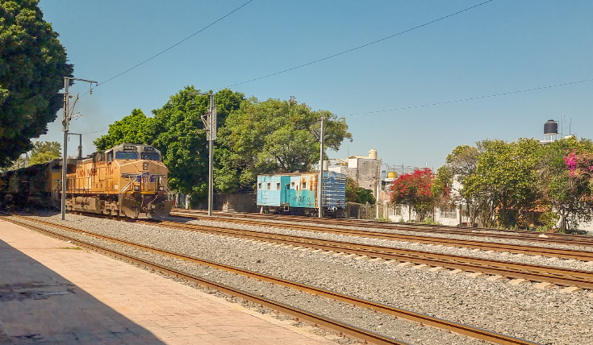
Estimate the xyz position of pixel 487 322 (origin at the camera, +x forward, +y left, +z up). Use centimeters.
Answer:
(847, -311, -244)

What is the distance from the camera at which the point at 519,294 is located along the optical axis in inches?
411

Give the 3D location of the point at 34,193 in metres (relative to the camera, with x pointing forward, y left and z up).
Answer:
(45.30, 21.17, -1.75)

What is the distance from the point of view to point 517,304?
31.8 feet

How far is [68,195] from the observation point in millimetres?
39289

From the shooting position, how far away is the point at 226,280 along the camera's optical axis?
477 inches

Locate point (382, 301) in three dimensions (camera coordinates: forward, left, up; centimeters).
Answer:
(1017, -166, -248)

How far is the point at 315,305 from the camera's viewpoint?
9.61 m

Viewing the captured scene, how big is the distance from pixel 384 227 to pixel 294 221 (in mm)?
5925

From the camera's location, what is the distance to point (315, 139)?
5118cm

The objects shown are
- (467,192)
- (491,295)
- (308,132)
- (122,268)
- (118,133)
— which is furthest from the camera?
(118,133)

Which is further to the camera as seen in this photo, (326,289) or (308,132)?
(308,132)

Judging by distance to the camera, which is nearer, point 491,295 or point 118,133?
point 491,295

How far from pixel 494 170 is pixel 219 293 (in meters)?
25.5

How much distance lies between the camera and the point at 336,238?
842 inches

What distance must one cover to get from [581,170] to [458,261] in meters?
18.9

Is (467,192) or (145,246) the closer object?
(145,246)

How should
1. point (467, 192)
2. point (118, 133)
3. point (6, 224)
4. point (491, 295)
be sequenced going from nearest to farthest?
point (491, 295) < point (6, 224) < point (467, 192) < point (118, 133)

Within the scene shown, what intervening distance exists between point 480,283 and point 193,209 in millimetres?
47061

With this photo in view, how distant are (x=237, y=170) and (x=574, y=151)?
105 feet

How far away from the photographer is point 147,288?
1073 cm

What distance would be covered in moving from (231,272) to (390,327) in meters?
6.03

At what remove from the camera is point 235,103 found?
5870cm
